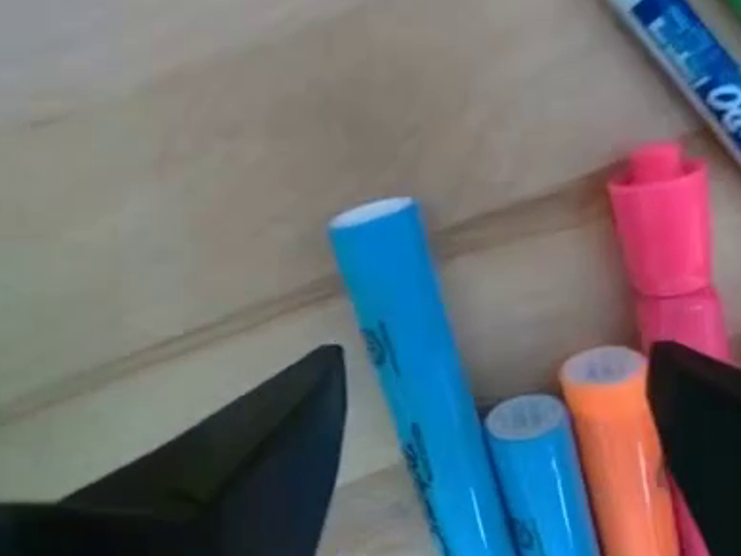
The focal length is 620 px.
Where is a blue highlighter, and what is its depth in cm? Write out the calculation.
Position in the image: (531, 442)
Edge pixels: (508, 508), (584, 489)
Span in pixels = sqrt((584 - 508)^2 + (508 - 489)^2) = 78 px
Real span: about 1.6 cm
Depth = focal length * real span / span in pixels = 620 * 1.6 / 78 = 12.7 cm
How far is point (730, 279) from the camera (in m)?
0.134
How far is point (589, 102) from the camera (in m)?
0.121
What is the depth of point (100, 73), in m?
0.113
